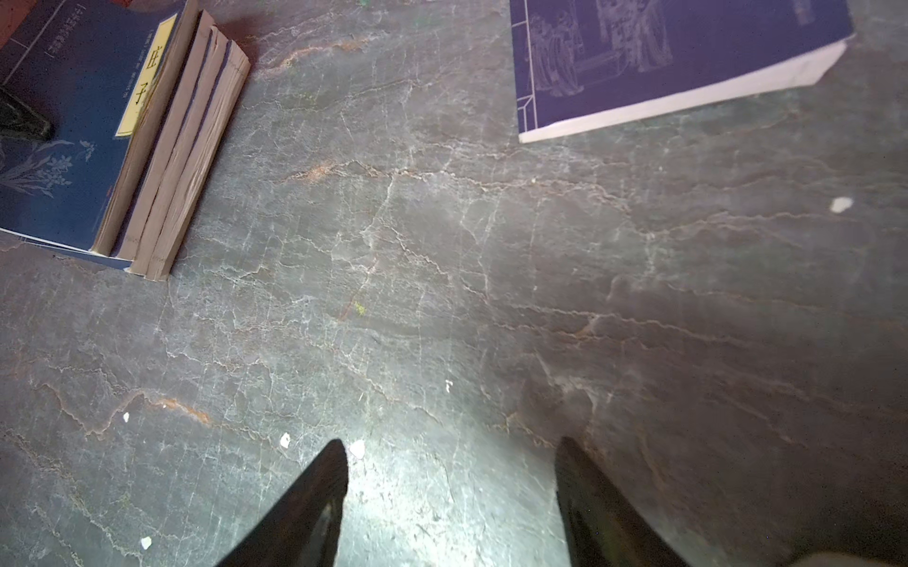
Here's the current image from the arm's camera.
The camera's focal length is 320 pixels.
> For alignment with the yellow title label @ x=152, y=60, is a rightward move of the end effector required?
no
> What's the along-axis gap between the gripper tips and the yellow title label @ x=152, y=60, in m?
Looks like 0.207 meters.
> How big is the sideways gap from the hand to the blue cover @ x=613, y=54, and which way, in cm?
Just about 8.5 centimeters right.
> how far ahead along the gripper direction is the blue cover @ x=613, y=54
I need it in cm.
13.7 centimeters along the approach axis.
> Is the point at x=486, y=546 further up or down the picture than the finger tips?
The point at x=486, y=546 is further down in the picture.
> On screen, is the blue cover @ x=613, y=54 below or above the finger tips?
The blue cover @ x=613, y=54 appears above the finger tips in the photo.
